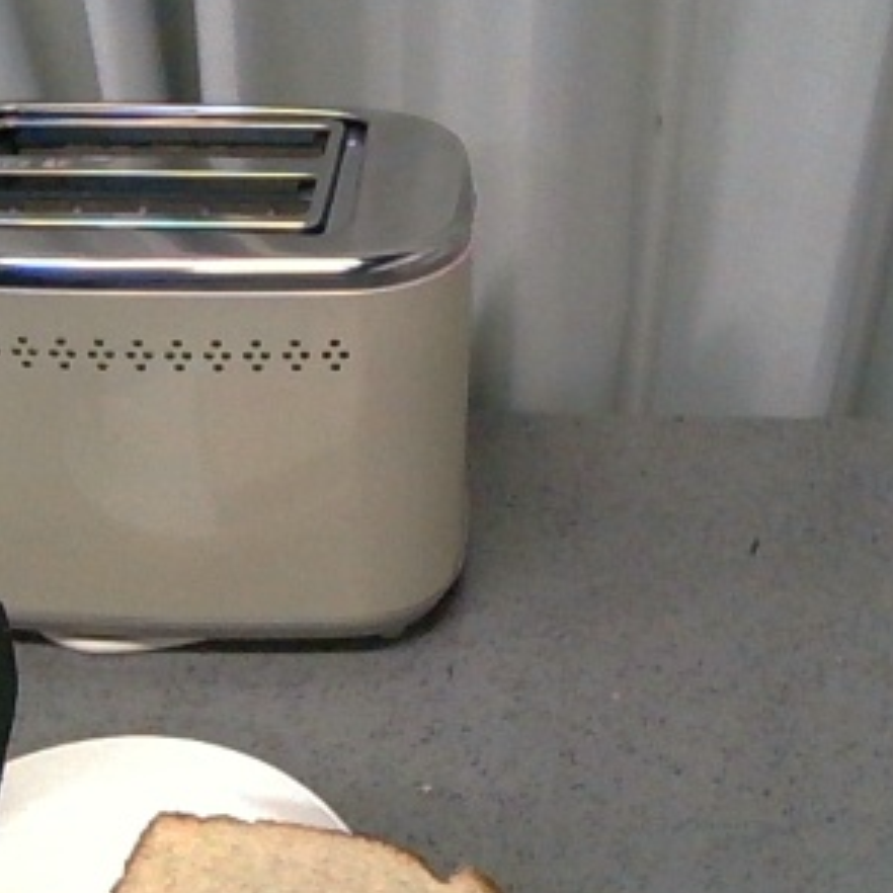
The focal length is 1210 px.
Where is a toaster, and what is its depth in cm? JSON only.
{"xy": [138, 350], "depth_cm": 41.5}
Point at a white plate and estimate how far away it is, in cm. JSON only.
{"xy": [77, 803], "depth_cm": 42.7}
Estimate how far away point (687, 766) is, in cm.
44.6
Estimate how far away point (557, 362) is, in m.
0.663
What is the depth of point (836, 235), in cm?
59.8
